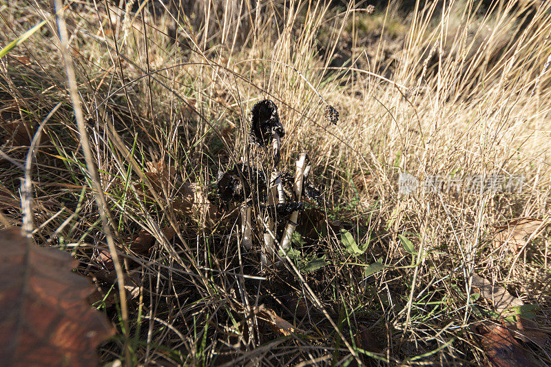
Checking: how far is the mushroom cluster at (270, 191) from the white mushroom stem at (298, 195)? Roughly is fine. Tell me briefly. approx 1 inch
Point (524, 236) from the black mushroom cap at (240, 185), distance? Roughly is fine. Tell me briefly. ~15 inches
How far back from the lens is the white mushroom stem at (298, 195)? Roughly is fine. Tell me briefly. 13 inches.
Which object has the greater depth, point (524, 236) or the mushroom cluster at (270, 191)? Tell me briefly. Point (524, 236), it's more distant.
